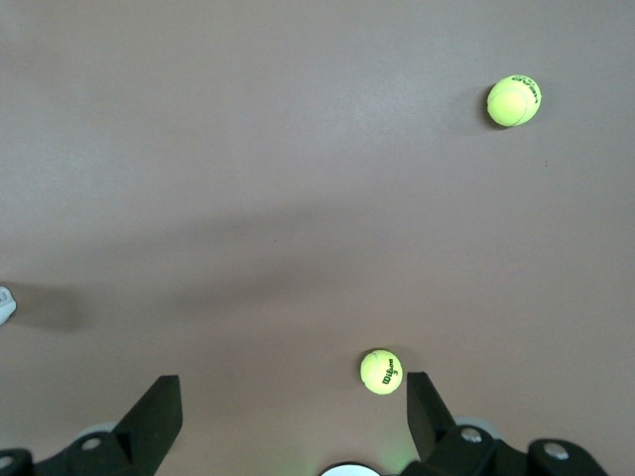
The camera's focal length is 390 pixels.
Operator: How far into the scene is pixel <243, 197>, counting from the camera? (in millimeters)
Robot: 604
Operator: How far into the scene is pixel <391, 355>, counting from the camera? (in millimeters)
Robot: 629
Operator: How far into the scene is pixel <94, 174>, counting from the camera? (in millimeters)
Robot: 602
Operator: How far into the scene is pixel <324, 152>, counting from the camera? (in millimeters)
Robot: 585
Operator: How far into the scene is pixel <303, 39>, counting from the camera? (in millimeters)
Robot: 550
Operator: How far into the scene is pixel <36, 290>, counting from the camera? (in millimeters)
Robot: 648
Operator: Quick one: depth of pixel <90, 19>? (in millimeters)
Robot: 552
